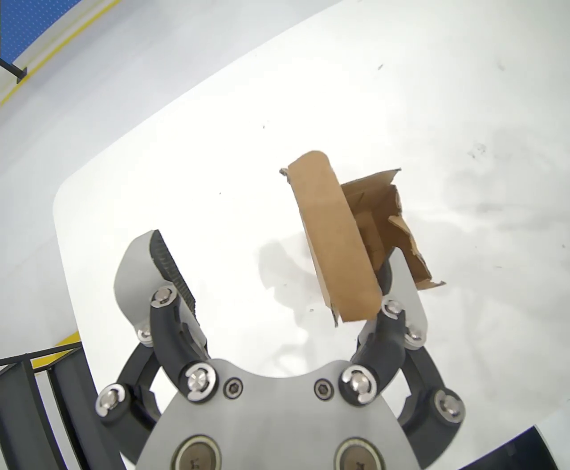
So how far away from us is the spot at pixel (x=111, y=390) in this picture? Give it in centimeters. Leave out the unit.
6.5
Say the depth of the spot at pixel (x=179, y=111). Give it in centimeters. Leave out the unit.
32.8
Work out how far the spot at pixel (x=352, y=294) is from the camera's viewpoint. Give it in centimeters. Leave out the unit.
8.6
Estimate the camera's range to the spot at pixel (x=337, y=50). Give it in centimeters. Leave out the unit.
29.2
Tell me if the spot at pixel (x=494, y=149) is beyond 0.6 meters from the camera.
no
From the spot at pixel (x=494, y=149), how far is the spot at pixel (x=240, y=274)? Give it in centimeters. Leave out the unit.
34.0
